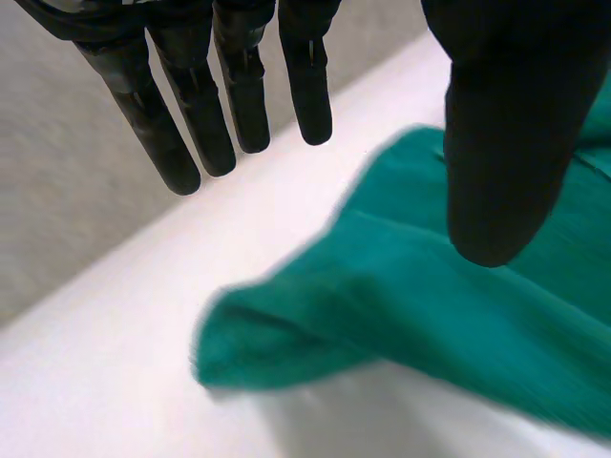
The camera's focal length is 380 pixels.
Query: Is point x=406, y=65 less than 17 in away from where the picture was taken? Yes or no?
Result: No.
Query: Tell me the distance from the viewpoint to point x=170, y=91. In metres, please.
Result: 0.675
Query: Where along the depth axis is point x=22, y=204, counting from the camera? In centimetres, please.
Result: 61.8
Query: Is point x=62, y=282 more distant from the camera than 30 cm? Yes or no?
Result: Yes.
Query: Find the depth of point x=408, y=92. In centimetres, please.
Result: 67.9
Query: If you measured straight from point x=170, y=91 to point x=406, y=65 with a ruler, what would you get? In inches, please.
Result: 18.9
